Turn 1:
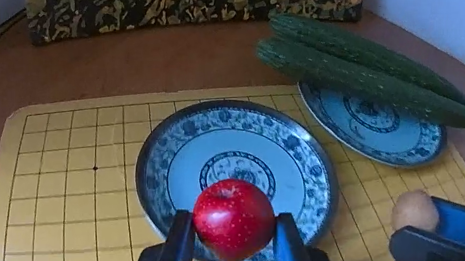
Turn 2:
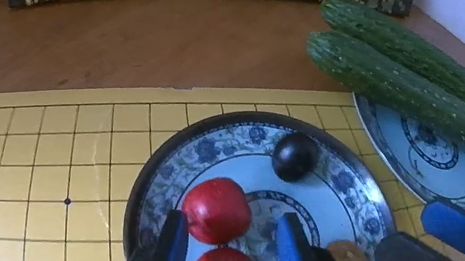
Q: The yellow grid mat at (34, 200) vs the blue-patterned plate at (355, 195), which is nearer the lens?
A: The nearer one is the yellow grid mat.
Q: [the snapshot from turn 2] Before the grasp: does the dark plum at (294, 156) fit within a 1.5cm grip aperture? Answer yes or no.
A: no
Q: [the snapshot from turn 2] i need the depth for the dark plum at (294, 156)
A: It's 16.8cm away.
